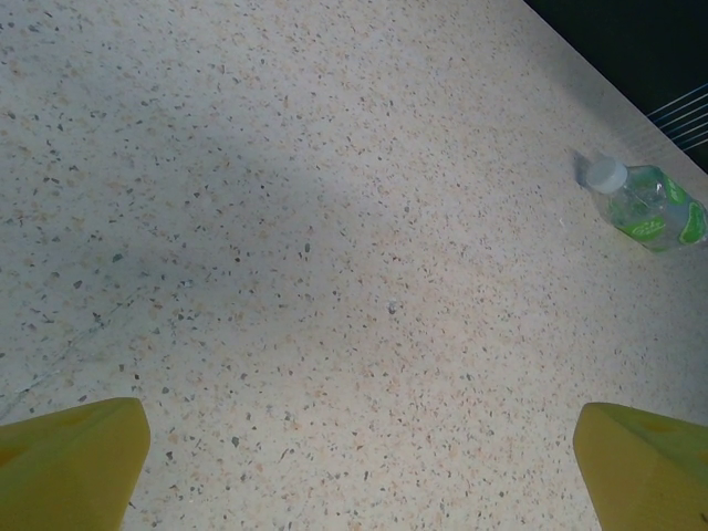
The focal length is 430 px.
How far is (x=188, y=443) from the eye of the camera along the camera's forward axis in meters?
0.182

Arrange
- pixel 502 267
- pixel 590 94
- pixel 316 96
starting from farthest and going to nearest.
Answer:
pixel 590 94, pixel 502 267, pixel 316 96

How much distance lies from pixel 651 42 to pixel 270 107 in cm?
52.7

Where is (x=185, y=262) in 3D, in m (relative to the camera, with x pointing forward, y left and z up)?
(0.203, 0.080, 0.001)

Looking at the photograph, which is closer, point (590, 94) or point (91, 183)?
point (91, 183)

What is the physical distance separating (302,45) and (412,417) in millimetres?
245

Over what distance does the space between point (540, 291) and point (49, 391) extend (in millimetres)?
329

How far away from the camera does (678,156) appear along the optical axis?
0.637m

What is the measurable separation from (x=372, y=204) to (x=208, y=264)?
0.114m

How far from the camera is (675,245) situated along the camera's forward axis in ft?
1.483

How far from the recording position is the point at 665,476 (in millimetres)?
67

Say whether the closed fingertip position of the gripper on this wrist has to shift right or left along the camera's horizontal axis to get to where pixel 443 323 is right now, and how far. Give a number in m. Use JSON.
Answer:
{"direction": "right", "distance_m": 0.057}

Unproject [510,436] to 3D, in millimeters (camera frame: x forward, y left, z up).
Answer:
(286, -105, -115)

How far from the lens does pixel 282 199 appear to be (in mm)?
242

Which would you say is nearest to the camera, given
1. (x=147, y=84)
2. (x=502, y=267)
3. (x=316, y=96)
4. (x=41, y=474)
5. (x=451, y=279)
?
(x=41, y=474)

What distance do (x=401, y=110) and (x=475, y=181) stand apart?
8.3cm

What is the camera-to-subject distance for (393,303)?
0.865ft

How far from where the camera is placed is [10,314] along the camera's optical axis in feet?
0.531

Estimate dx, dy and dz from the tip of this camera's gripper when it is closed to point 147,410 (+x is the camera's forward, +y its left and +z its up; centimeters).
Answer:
(8.4, 8.7, -2.6)

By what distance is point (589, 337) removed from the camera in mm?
371

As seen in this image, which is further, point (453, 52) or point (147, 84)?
point (453, 52)

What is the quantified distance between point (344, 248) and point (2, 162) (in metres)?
0.163

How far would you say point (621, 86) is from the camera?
585mm

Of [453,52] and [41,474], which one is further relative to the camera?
[453,52]

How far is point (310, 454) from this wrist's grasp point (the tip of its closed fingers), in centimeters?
13.2

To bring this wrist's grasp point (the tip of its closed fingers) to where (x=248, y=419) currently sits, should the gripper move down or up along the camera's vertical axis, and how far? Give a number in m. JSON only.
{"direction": "down", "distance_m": 0.037}

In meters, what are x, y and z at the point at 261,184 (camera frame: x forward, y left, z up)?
(0.237, 0.051, 0.044)
